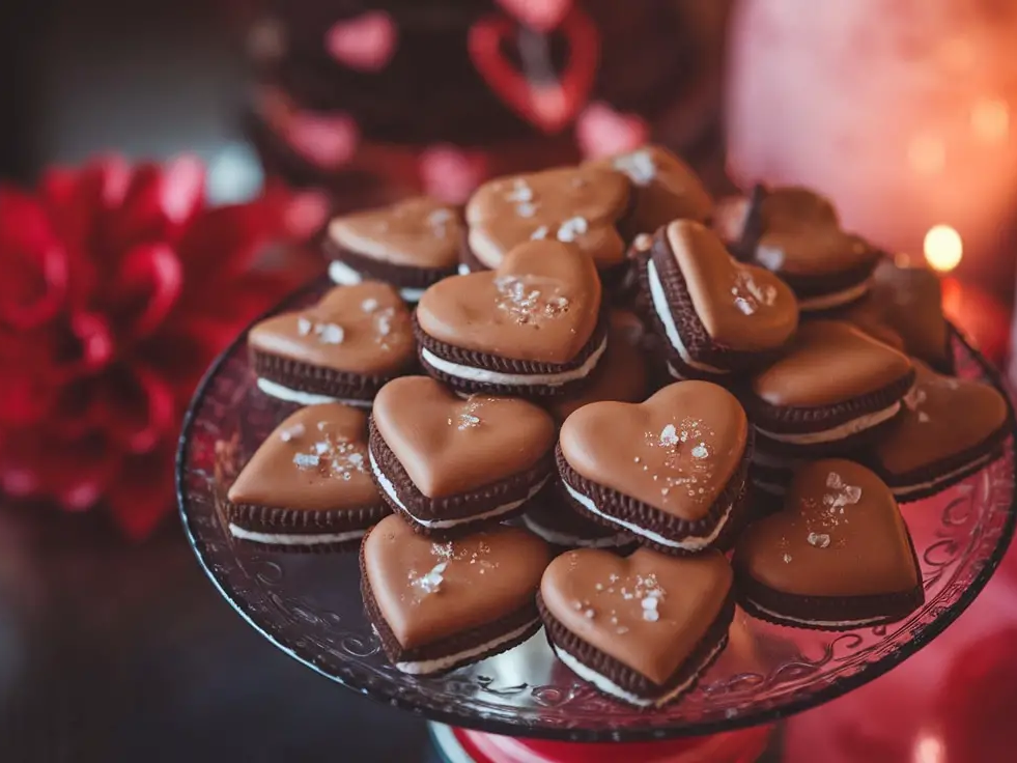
Q: What would you say the width of the chocolate cookie near column 637, row 620 is in mm? Roughly is fine.
A: ~50 mm
Q: What's the depth to the caramel glazed cookie near column 515, row 323 in mm? Roughly is fine.
A: ~526 mm
Q: Ignore everything else; how wide is the caramel glazed cookie near column 515, row 323 in mm? Roughly is fine.
A: ~55 mm
Q: Measure the width of the stack of cookies near column 613, row 419 from the image. I need it in mm. Roughly is fine.
A: ~215 mm
Q: Compute the depth of the chocolate cookie near column 637, row 620 in camera coordinates. I need it in mm. Roughly is fine.
A: ~484 mm
Q: If I'm looking through this camera, how far away is the stack of cookies near column 613, row 419 in mm? Roughly is fine.
A: ~513 mm
